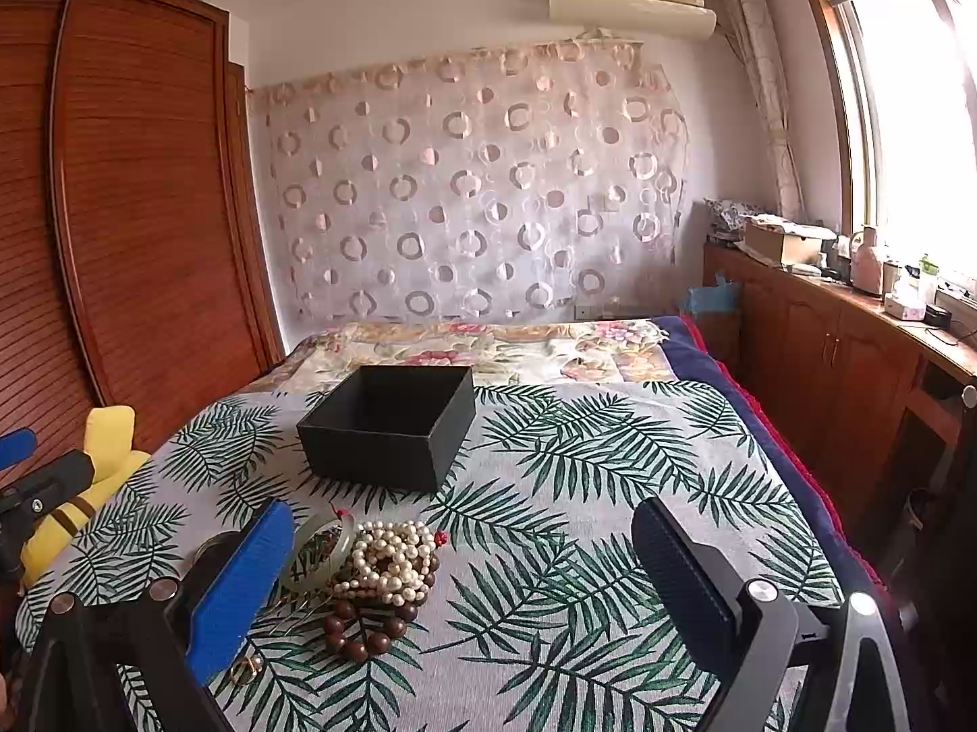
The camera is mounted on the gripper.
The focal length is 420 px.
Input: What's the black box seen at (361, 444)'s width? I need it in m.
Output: Around 0.156 m
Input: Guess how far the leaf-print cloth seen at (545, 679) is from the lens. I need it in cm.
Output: Around 18.1 cm
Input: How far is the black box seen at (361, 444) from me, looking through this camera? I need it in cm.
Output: Around 32.9 cm
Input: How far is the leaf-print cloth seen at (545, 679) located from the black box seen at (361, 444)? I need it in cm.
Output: Around 22.5 cm
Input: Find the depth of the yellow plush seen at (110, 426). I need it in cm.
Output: Around 54.0 cm
